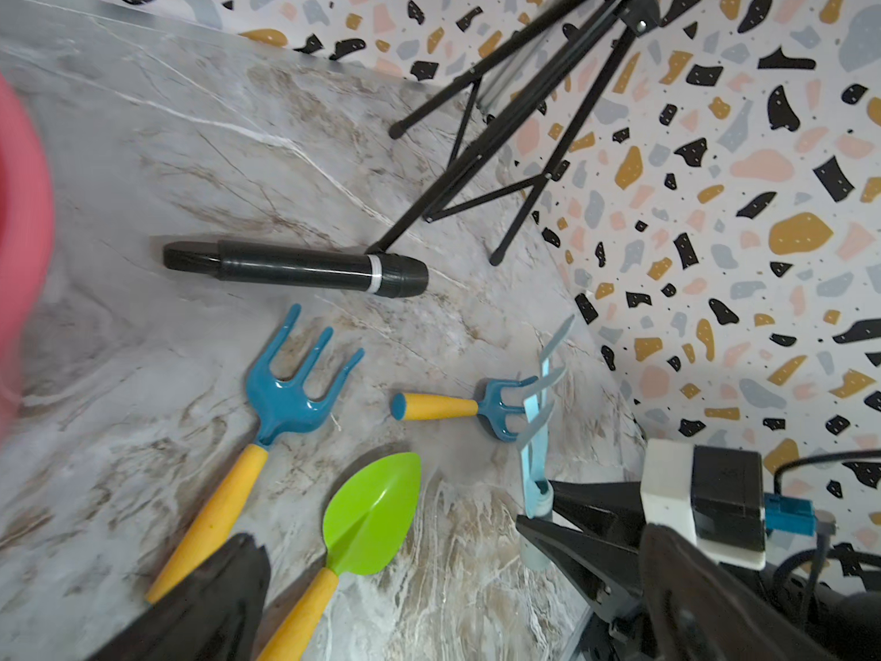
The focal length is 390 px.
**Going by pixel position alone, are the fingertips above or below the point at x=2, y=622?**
above

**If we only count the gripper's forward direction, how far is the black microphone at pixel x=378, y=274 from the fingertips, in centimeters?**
roughly 31 cm

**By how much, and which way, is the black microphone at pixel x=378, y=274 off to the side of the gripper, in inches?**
3 in left

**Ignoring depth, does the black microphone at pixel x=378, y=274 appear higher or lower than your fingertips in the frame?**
higher

